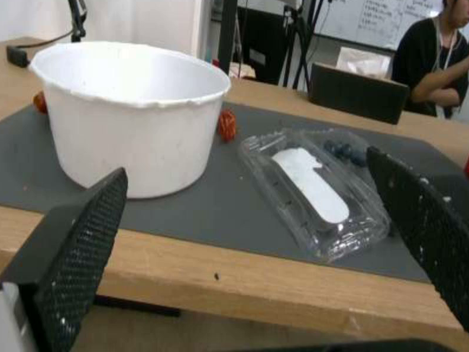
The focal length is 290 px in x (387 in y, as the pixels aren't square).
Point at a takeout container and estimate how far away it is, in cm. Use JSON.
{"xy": [133, 107], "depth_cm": 25.9}
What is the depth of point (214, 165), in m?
0.399
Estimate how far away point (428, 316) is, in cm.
24.3
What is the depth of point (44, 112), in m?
0.428
